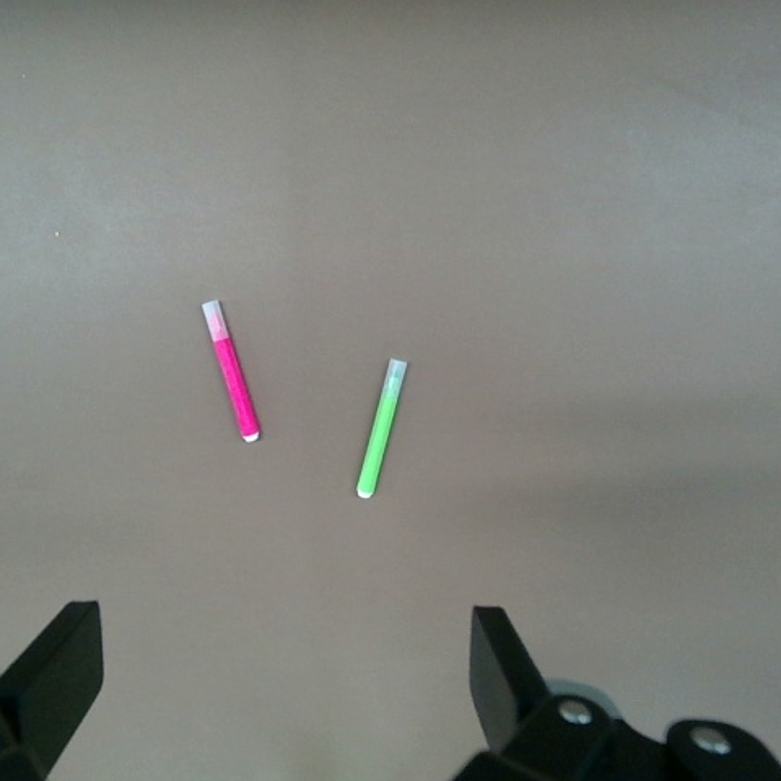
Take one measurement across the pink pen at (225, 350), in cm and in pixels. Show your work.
Real span ≈ 13.3 cm
Edge pixels: (210, 301), (253, 441)
Span in the image = √((253 − 210)² + (441 − 301)²) = 146 px
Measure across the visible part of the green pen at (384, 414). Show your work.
Real span ≈ 13.0 cm
Edge pixels: (364, 496), (398, 360)
Span in the image = √((398 − 364)² + (496 − 360)²) = 140 px
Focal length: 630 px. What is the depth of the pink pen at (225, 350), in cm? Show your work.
Depth = focal length × real span / span in the image = 630 × 13.3 / 146 = 57.4 cm
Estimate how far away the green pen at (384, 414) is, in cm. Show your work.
Depth = focal length × real span / span in the image = 630 × 13.0 / 140 = 58.5 cm
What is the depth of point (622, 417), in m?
0.569
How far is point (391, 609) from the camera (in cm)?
61.2
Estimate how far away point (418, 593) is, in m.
0.608
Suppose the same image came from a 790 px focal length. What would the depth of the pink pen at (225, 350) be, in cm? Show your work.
Depth = focal length × real span / span in the image = 790 × 13.3 / 146 = 72.0 cm
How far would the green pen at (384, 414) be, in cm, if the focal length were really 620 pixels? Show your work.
Depth = focal length × real span / span in the image = 620 × 13.0 / 140 = 57.6 cm
